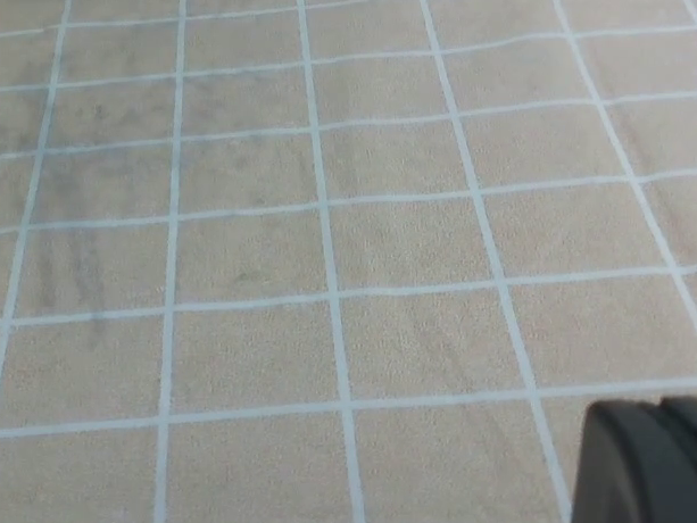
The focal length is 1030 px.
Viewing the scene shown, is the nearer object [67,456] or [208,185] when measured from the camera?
[67,456]

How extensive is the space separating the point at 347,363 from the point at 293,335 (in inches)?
0.72

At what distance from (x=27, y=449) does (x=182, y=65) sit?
0.587 ft

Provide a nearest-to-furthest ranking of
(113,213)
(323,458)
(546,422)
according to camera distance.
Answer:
(546,422)
(323,458)
(113,213)

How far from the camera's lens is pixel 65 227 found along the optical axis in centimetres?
33.3

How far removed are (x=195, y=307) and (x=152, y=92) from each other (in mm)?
114

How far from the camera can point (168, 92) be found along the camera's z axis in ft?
1.261

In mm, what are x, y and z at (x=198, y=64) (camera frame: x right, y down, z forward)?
(-58, -77, 396)

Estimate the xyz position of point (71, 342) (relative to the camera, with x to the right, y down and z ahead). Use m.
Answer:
(-0.082, 0.024, 0.299)

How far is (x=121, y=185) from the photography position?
1.139 feet

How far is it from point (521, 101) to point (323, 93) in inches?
2.76

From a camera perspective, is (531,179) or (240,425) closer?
(240,425)

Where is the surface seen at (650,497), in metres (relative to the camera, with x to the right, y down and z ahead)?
(0.028, 0.022, 0.102)

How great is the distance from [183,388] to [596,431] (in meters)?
0.187

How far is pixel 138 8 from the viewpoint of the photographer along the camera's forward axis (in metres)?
0.426

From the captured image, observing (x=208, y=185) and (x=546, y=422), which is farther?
(x=208, y=185)

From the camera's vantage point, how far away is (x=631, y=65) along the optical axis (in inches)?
15.12

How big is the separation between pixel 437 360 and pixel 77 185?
14.1cm

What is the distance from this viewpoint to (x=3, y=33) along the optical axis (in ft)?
1.368

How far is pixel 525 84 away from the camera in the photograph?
0.378m

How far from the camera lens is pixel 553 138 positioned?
35.7 cm

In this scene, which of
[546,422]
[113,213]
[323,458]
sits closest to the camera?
[546,422]

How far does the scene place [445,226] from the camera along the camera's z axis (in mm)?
329
